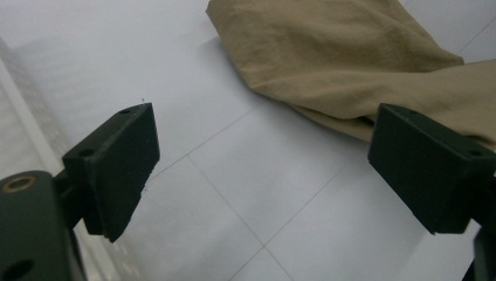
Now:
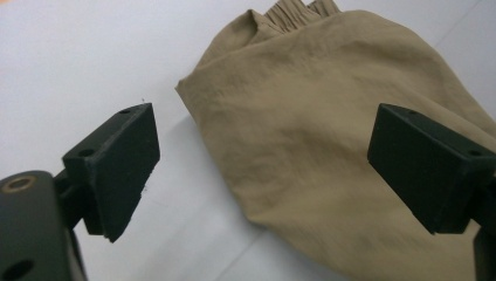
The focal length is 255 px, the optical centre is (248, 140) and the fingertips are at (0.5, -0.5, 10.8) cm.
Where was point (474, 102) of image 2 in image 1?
[411, 18]
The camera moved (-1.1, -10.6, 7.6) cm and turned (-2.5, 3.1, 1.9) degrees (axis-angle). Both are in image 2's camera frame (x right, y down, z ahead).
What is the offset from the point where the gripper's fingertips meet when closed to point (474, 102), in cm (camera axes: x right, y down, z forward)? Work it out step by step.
Match in image 1: (411, 18)
Lens distortion: small
Without the rotation = (411, 18) rotated by (2.5, -3.1, -1.9) degrees = (391, 3)
Disparity in y = 3 − 102 = -99 px
Pixels from centre = 3 − 140 = -137 px
Depth = (focal length × move down − pixels from centre × move ahead) / disparity = (255 × (-10.6) − (-137) × 7.6) / (-99) = (-2703 − (-1041.2)) / (-99) = -1661.8 / (-99) = 16.8 cm
Right of the camera ≈ 15.1 cm
Down from the camera ≈ -2.6 cm
Offset = (right, down, depth) − fingertips = (15.1, -2.6, 16.8) − (0.5, -0.5, 10.8) = (14.6, -2.1, 6.0) cm
Between the fingers? no
